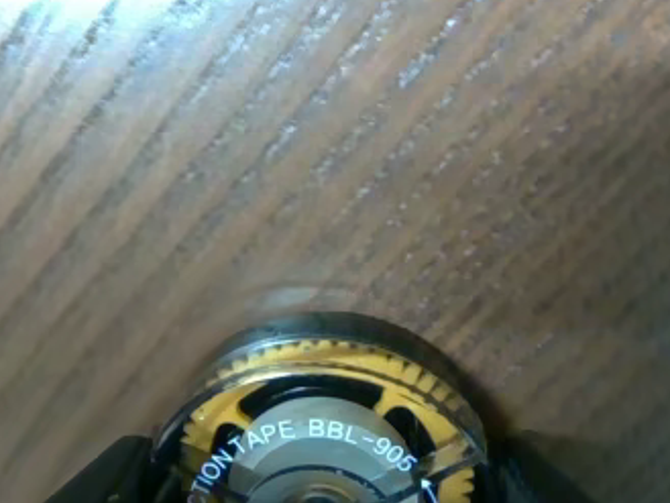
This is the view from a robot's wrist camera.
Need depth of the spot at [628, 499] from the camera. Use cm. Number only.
10.0
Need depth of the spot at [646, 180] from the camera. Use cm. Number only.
8.4
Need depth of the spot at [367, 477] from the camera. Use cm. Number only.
7.8
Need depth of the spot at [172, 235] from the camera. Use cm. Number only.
9.0
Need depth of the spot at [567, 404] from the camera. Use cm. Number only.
9.5
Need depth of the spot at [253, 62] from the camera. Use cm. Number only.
8.2
